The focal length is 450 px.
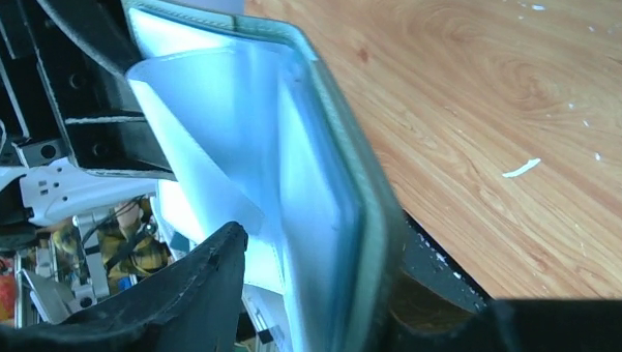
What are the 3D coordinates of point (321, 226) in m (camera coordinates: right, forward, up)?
(0.002, 0.089, -0.010)

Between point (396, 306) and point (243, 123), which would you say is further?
point (243, 123)

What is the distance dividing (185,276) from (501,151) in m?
0.284

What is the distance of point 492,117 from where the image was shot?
0.328 m

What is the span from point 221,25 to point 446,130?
0.914ft

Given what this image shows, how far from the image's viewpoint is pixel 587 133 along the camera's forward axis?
267mm

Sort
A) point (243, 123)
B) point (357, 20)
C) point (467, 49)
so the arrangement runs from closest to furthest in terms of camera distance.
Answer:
point (243, 123) < point (467, 49) < point (357, 20)

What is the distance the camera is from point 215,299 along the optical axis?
0.102m

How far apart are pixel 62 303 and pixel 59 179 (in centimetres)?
47.7

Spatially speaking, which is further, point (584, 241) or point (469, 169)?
point (469, 169)

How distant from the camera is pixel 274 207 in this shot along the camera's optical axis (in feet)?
0.469

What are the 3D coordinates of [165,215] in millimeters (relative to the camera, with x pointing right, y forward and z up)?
(-66, 199, -18)

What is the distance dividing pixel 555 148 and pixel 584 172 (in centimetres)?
2.4

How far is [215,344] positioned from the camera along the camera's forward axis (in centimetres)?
10.1

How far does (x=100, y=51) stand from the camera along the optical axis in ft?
0.523

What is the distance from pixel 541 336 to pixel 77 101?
19.4 centimetres

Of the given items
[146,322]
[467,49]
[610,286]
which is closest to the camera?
[146,322]

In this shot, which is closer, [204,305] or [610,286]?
[204,305]

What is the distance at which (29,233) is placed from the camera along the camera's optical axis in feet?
1.591

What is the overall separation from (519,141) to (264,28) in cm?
24.5

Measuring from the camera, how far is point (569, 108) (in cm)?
27.4

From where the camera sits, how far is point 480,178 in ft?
1.139

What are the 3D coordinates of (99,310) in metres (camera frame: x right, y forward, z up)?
(-0.039, 0.081, -0.025)
